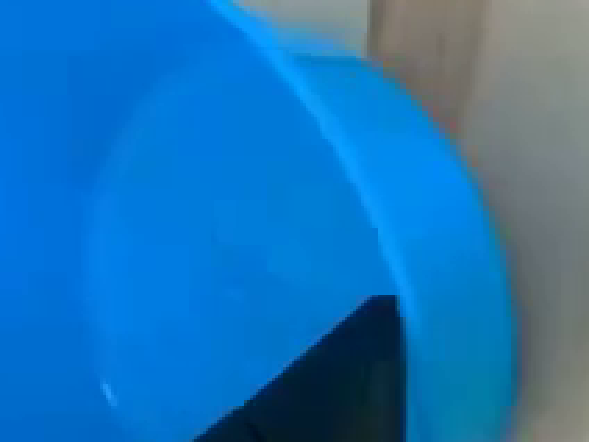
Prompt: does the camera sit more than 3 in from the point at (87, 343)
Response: yes

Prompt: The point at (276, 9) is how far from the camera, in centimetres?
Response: 15.5

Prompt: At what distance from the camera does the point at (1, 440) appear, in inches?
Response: 7.0

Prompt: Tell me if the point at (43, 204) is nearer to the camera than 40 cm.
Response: yes

